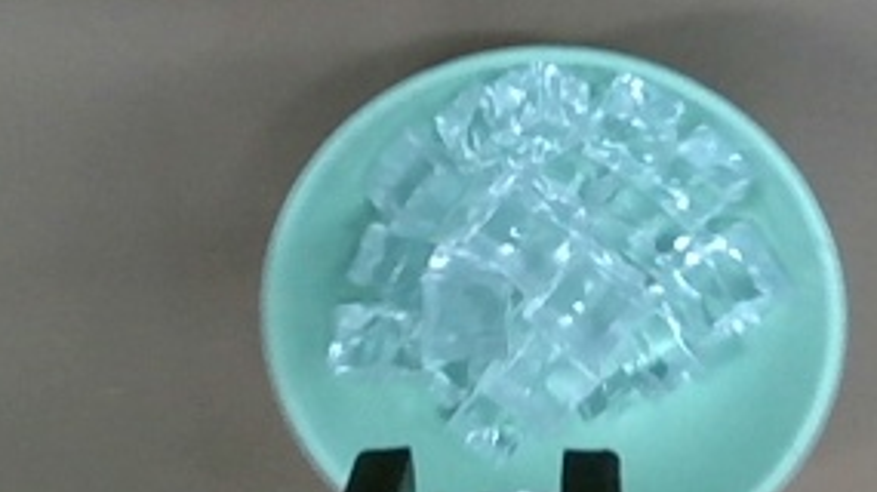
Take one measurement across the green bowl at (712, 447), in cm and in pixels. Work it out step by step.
Physical size ≈ 13.1 cm
Opposite edges: (278, 218), (842, 360)
Size in the image = √((842 - 278)² + (360 - 218)²) = 582 px
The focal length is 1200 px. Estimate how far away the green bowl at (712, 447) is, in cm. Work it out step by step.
Distance from the camera = focal length × physical size / size in the image = 1200 × 13.1 / 582 = 27.0 cm
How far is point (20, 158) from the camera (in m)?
0.323
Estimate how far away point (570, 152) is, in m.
0.283
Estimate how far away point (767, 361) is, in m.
0.285
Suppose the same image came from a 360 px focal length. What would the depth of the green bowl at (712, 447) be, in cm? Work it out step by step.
Distance from the camera = focal length × physical size / size in the image = 360 × 13.1 / 582 = 8.1 cm
